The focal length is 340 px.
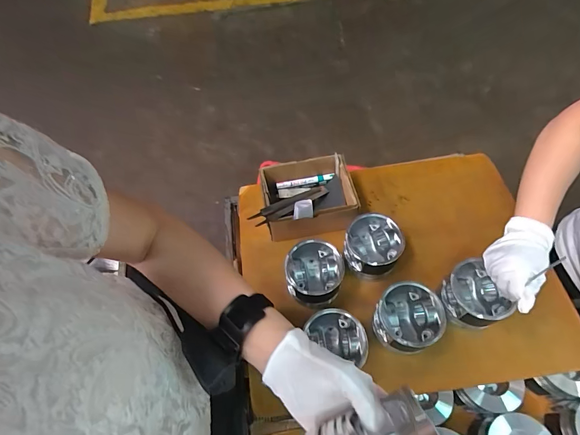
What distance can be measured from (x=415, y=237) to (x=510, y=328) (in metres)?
0.249

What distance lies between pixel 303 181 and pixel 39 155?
24.68 inches

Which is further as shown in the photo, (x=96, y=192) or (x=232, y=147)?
(x=232, y=147)

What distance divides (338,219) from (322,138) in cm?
135.9

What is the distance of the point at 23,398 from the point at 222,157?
5.867ft

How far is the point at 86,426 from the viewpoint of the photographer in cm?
21.3

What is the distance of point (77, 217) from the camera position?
27.3 centimetres

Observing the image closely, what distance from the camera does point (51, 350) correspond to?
8.26 inches

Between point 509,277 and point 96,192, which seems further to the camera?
point 509,277

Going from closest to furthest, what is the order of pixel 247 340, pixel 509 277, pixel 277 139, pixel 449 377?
pixel 247 340 < pixel 509 277 < pixel 449 377 < pixel 277 139

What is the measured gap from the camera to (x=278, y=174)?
812mm

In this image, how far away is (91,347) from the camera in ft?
0.751

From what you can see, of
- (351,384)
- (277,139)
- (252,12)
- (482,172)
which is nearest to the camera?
(351,384)

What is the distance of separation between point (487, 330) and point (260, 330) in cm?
52.0

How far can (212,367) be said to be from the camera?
319 millimetres

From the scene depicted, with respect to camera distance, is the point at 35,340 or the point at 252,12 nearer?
the point at 35,340

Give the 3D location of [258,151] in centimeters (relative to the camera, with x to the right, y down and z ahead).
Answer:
(-19.8, -41.6, 212.8)

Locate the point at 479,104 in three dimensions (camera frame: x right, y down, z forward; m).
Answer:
(1.047, -0.624, 1.868)

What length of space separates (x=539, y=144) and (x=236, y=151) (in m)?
1.767

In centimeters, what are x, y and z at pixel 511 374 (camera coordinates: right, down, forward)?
(39.5, 28.0, 60.4)

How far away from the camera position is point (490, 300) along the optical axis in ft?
2.083

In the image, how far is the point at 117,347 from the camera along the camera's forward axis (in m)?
0.245

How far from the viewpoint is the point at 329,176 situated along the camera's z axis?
2.712 ft
